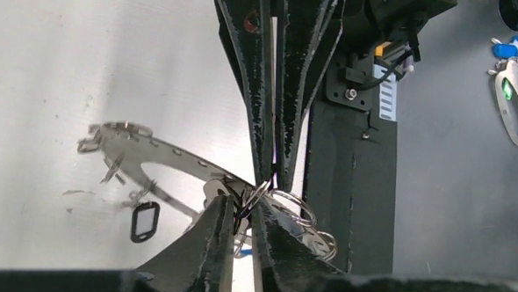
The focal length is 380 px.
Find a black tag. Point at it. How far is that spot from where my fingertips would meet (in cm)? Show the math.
Where the fingertips would meet: at (242, 205), depth ≈ 14.9 cm
Black tag: at (144, 224), depth ≈ 35.8 cm
Ahead = object depth - fingertip depth = 35.8 - 14.9 = 20.9 cm
Right of the fingertips ≈ -9.4 cm
Down from the fingertips ≈ 4.4 cm
Total distance = sqrt(ahead^2 + right^2 + down^2) = sqrt(20.9^2 + (-9.4)^2 + 4.4^2) = 23.3 cm
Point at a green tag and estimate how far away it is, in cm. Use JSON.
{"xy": [506, 83], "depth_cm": 59.8}
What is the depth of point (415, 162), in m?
0.502
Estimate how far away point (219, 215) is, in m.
0.116
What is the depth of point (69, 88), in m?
0.352
